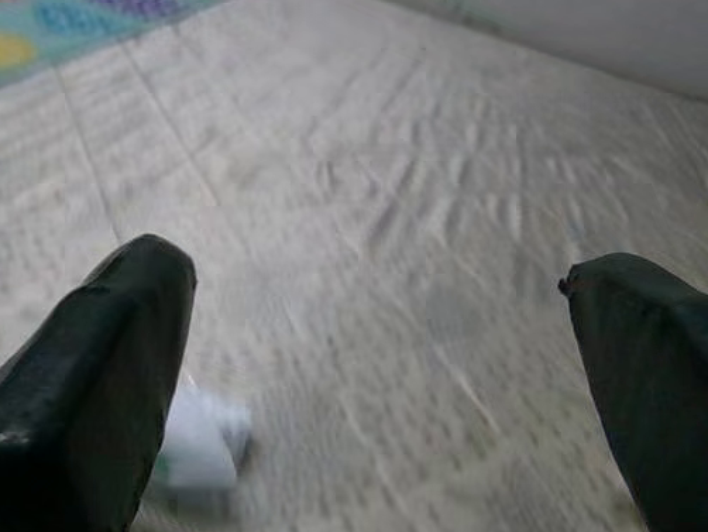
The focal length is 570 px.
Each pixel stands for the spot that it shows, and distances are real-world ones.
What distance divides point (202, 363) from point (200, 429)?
0.284 ft

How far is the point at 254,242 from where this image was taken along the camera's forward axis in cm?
51.6

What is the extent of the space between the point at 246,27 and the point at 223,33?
0.216ft

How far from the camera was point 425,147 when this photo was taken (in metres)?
0.76

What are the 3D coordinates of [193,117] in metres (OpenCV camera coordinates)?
(-0.192, -0.177, 0.674)

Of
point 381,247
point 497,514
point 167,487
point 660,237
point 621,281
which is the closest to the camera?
point 621,281

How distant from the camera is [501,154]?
0.81 metres

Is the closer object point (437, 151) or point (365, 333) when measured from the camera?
point (365, 333)

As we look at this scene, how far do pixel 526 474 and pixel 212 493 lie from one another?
0.21 metres

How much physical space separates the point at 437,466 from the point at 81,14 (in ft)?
2.74

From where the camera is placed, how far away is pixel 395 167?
69.8 centimetres

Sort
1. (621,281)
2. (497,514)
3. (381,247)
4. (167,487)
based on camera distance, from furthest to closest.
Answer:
(381,247) → (497,514) → (167,487) → (621,281)

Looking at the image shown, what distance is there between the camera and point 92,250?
0.46 meters

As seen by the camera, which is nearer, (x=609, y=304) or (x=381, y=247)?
(x=609, y=304)

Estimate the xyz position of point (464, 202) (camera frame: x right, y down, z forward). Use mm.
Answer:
(128, -74, 671)

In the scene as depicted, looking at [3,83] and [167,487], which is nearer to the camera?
[167,487]

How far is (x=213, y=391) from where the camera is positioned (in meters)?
0.38

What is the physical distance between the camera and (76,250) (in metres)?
0.45

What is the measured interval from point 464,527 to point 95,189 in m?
0.42

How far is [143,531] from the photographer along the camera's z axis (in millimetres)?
304

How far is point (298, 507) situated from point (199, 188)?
33.6 centimetres

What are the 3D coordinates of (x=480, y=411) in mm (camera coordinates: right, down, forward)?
(92, 106, 426)

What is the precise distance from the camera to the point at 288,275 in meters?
0.49
